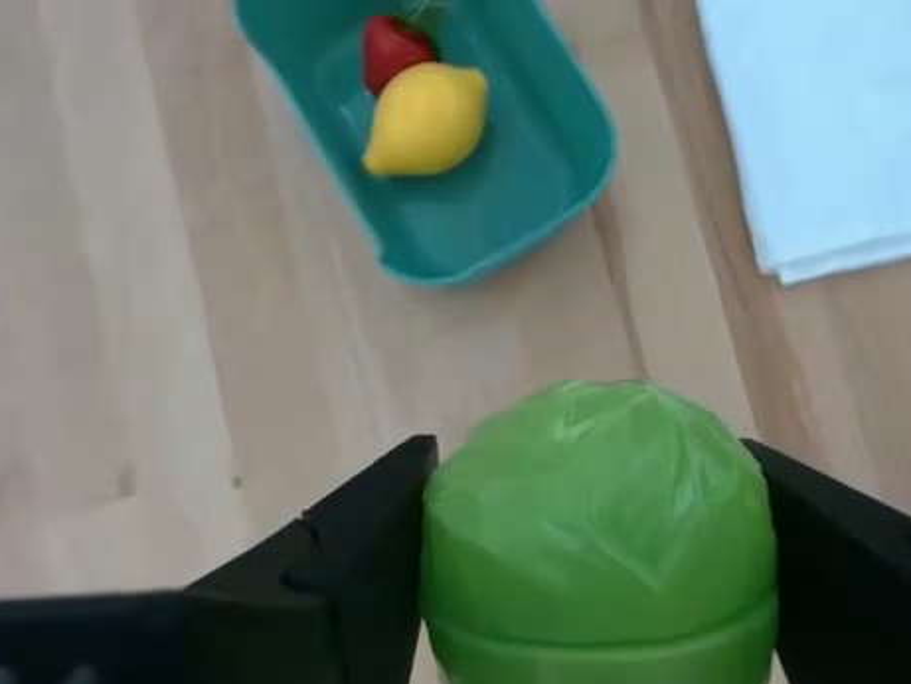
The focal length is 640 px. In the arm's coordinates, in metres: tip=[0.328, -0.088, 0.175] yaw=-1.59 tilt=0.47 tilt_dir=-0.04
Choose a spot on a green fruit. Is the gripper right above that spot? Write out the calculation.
Green fruit: at (595, 538)
Spot straight below the gripper: (596, 473)
Offset right in the picture ≈ -0.004 m
Offset up in the picture ≈ -0.005 m
Picture right, in the arm's axes = (cos(yaw), sin(yaw)) = (cos(-1.59), sin(-1.59)) = (-0.019, -1.000)
Picture up, in the arm's axes = (-sin(yaw), cos(yaw)) = (1.000, -0.019)
Move = offset right × picture right + offset up × picture up = -0.004 × (-0.019, -1.000) + (-0.005) × (1.000, -0.019) = (-0.005, 0.004) m
Goal = tip + move = (0.328, -0.088) + (-0.005, 0.004) = (0.323, -0.084) m
Length of the move = √((-0.005)² + 0.004²) = 0.006 m
Lined up (within 0.02 m)? 0.006 < 0.02, so yes
